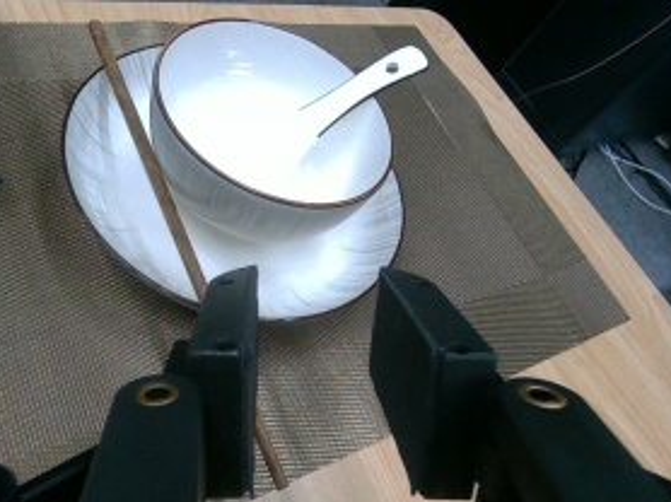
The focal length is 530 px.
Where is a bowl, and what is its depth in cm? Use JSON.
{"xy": [237, 73], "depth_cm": 25.9}
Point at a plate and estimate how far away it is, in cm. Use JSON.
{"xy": [319, 271], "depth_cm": 27.9}
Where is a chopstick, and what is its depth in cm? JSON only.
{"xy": [189, 252], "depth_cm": 22.6}
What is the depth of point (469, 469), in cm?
8.0
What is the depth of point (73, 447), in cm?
21.0
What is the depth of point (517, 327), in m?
0.32
